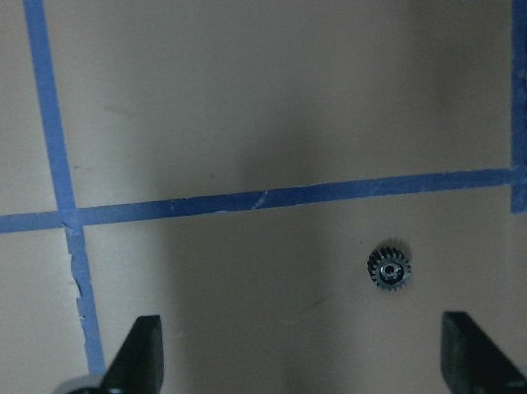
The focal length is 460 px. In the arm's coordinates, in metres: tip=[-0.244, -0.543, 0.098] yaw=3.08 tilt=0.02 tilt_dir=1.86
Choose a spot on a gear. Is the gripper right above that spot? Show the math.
Gear: pixel (389, 266)
Spot straight below the gripper: (286, 241)
Error right in the picture ≈ 0.056 m
Error up in the picture ≈ -0.015 m
Picture right, in the arm's axes = (cos(yaw), sin(yaw)) = (cos(3.08), sin(3.08)) = (-0.998, 0.062)
Picture up, in the arm's axes = (-sin(yaw), cos(yaw)) = (-0.062, -0.998)
Move = error right · picture right + error up · picture up = 0.056 · (-0.998, 0.062) + (-0.015) · (-0.062, -0.998) = (-0.055, 0.018) m
Goal = tip + move = (-0.244, -0.543) + (-0.055, 0.018) = (-0.299, -0.525) m
Length of the move = √((-0.055)² + 0.018²) = 0.058 m
Lined up (within 0.02 m)? 0.058 ≥ 0.02, so no
